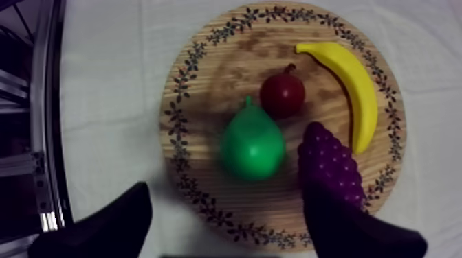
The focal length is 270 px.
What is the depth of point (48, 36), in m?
0.274
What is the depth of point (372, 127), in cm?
27.1
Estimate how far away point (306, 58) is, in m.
0.309
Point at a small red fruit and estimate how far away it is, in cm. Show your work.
Pixel: (282, 88)
Edges: (272, 76), (295, 112)
Size in the image = sqrt((295 - 272)^2 + (112 - 76)^2) = 43 px
Actual size ≈ 4.4 cm
Distance = focal length * actual size / size in the image = 270 * 4.4 / 43 = 27.6 cm
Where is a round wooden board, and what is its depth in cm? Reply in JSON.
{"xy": [239, 50], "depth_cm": 30.1}
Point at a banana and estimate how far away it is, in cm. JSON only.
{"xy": [331, 53], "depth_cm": 28.4}
